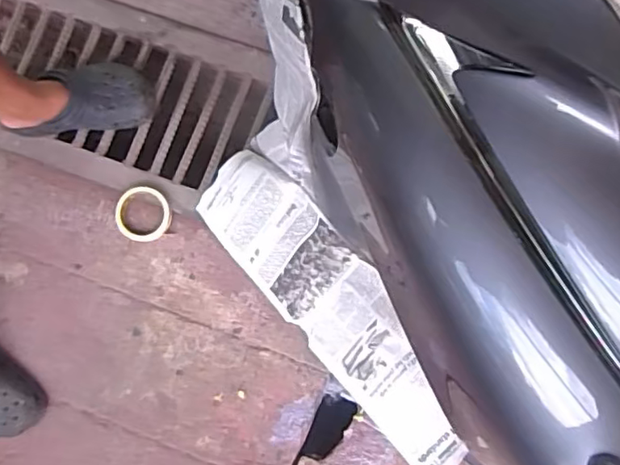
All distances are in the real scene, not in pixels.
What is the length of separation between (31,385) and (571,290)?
2.974ft

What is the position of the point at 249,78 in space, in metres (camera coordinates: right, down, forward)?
(-0.111, -0.280, 1.070)

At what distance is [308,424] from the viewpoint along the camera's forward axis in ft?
3.251

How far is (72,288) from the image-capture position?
3.408 ft

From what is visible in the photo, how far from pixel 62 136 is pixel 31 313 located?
1.052 ft

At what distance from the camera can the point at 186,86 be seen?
3.631 ft

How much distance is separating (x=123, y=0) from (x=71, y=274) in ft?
1.701

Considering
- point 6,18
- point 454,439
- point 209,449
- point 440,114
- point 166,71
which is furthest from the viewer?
point 6,18

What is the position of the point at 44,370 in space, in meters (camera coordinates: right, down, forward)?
(-0.460, 0.240, 1.019)

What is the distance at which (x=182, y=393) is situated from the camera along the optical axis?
3.278 ft

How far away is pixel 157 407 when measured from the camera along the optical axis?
100.1 centimetres

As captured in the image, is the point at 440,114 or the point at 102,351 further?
the point at 102,351

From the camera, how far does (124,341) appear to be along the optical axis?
102.1cm

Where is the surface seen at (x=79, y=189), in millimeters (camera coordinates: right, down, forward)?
(-418, -78, 1065)

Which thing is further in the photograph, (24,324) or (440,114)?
(24,324)

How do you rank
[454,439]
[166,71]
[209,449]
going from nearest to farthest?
1. [454,439]
2. [209,449]
3. [166,71]

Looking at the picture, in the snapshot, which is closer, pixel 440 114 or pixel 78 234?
pixel 440 114

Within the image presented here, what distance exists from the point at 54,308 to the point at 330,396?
52.0 cm

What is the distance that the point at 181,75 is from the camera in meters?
1.234

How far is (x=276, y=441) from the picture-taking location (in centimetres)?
99.0

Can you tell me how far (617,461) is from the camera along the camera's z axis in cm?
40.7

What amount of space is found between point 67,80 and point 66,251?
299 mm

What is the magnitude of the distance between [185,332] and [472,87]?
0.723 m
